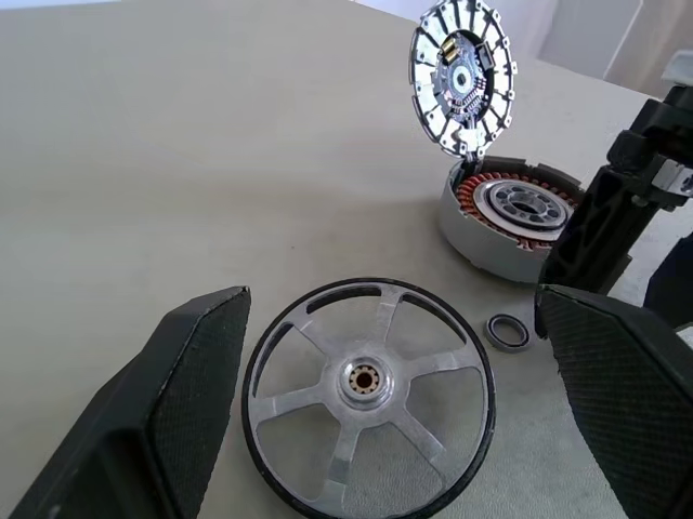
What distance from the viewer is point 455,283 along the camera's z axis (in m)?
0.217

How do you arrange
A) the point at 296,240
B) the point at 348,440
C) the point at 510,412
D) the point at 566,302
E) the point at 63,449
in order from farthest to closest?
the point at 296,240
the point at 510,412
the point at 348,440
the point at 566,302
the point at 63,449

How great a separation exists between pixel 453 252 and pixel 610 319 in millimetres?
163

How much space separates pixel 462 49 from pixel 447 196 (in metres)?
0.070

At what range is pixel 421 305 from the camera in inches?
5.89

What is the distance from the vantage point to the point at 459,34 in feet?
0.641

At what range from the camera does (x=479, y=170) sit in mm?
240

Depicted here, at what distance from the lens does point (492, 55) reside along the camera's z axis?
0.692 feet

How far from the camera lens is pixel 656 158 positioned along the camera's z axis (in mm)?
135

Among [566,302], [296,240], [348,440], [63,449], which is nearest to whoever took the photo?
[63,449]

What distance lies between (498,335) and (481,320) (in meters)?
0.012

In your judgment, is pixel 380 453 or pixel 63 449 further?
pixel 380 453

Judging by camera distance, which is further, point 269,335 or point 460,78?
point 460,78

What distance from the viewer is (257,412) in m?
0.122

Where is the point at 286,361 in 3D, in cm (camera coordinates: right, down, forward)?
(-2.3, 3.8, 16.2)

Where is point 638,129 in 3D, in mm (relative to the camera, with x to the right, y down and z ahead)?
(99, -45, 142)

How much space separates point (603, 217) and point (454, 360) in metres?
0.078

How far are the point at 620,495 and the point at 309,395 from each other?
0.254 feet

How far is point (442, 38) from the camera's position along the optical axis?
187 millimetres

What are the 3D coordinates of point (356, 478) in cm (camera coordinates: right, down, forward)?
(0.3, 6.9, 13.6)

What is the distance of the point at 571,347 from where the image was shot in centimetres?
8.8

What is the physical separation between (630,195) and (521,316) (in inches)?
3.10
